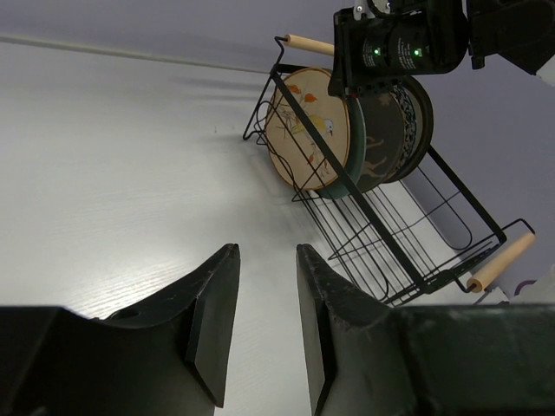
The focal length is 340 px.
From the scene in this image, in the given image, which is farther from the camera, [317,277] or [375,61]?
[375,61]

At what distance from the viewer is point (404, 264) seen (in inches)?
16.64

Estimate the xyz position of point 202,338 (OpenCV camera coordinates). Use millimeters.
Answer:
(-19, 31, 82)

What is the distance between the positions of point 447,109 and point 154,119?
661mm

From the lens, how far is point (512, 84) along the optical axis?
2.304 ft

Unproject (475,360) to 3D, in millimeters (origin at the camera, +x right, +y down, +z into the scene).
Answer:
(18, 14, 31)

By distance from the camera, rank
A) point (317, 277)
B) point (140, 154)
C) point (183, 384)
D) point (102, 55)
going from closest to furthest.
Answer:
point (183, 384) < point (317, 277) < point (140, 154) < point (102, 55)

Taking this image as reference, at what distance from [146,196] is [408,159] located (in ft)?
1.470

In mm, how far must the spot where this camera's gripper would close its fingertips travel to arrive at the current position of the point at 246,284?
329

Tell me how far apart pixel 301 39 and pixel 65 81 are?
37.8 centimetres

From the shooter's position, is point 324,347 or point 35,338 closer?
point 35,338

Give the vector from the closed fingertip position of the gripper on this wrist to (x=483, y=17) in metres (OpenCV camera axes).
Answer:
(0.175, -0.178, 0.129)

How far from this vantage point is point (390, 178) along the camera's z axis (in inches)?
24.90

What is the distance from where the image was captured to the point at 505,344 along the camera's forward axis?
0.104ft

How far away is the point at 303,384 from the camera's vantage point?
0.421m

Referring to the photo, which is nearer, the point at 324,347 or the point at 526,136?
the point at 324,347

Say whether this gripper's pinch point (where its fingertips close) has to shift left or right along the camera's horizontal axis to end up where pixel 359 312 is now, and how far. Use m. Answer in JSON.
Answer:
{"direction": "right", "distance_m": 0.023}

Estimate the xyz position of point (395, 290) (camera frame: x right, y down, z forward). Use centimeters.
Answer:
(20.5, 13.9, 60.2)

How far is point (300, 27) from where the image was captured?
2.663 feet

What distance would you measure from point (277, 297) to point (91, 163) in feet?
1.031

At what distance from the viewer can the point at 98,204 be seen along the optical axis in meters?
0.427

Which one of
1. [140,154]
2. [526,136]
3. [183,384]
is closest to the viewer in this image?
[183,384]

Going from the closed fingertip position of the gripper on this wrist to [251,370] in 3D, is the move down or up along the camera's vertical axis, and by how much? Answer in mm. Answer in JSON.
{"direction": "down", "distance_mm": 170}

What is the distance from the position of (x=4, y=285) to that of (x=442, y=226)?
865 millimetres

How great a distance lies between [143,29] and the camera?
2.063ft

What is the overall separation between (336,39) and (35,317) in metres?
0.426

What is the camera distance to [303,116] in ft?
1.677
